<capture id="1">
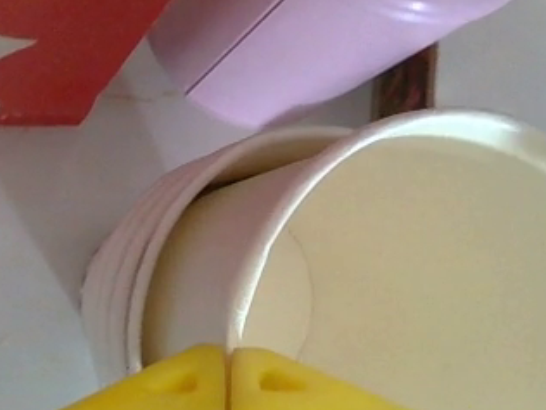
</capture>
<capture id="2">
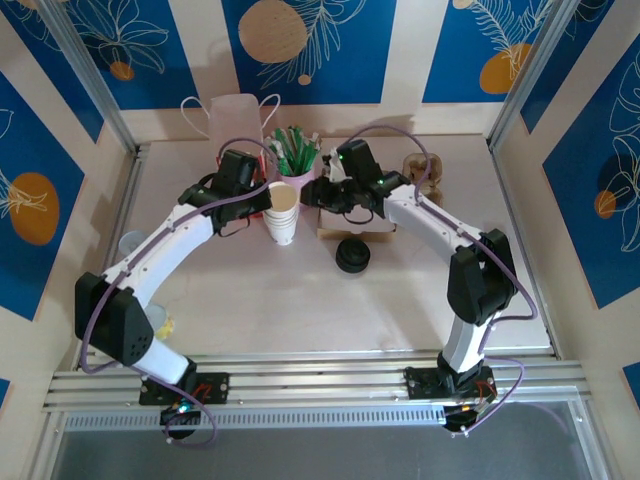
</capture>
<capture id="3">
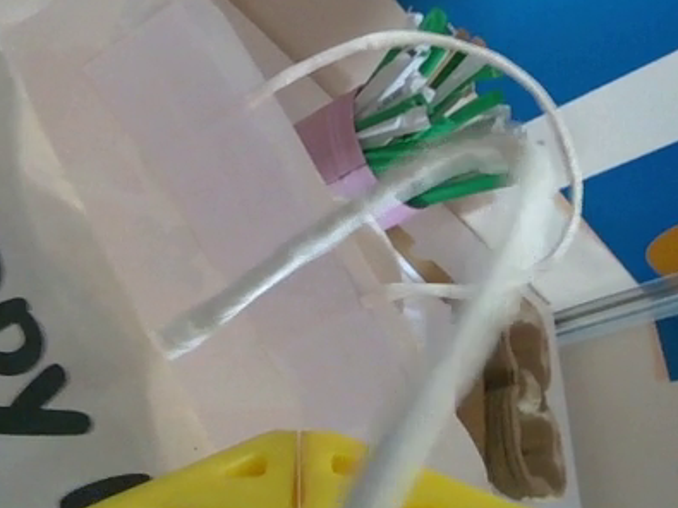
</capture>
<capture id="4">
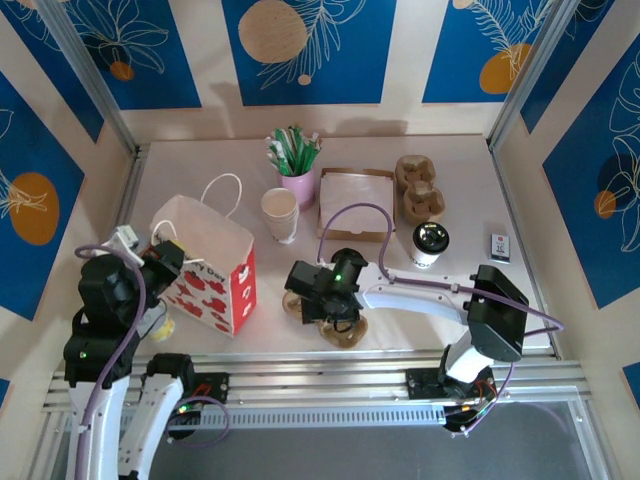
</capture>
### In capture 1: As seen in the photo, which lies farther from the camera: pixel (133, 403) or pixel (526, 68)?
Pixel (526, 68).

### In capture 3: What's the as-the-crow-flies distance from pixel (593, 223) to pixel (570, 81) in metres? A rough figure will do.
0.25 meters.

